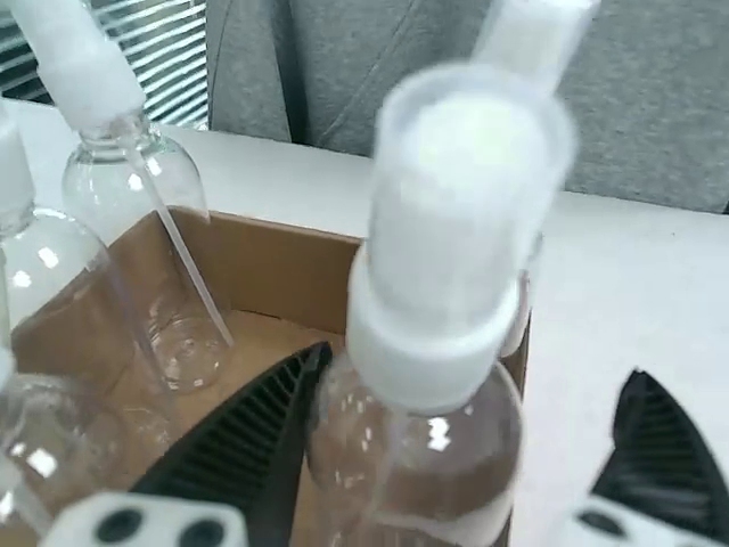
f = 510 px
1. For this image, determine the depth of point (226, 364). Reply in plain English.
Around 23.5 centimetres.
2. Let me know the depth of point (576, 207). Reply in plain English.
The depth is 32.9 centimetres.
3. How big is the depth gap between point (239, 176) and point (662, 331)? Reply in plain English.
Point (239, 176) sits 10.6 centimetres further back.
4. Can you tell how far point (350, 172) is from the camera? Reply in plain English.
I'd estimate 37.4 centimetres.
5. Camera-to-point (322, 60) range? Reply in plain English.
38.9 centimetres, roughly.
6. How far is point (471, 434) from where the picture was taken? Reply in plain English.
About 10.0 centimetres.
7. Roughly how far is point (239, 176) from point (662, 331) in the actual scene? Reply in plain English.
Approximately 27.7 centimetres.
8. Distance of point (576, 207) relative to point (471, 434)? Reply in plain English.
approx 26.5 centimetres
